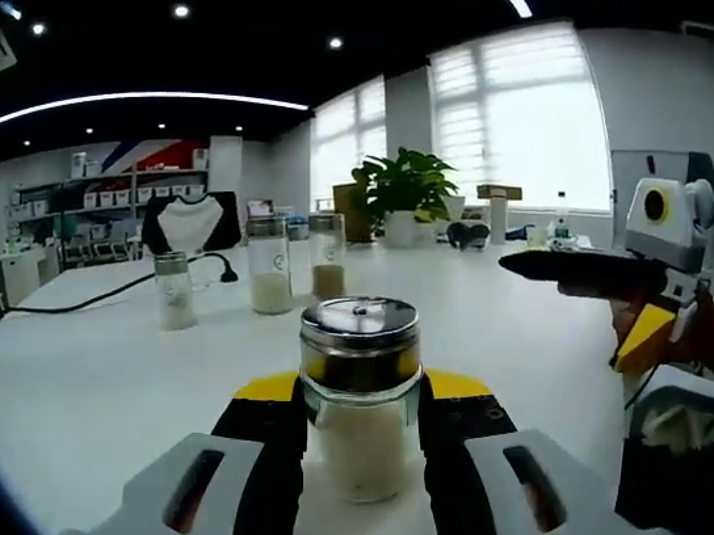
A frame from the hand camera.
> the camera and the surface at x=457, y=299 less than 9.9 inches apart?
No.
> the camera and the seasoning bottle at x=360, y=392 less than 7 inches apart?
Yes.
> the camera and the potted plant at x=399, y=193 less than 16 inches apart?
No.
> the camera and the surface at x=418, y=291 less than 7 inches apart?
No.
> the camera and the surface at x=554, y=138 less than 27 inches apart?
No.
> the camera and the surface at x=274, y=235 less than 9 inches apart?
No.
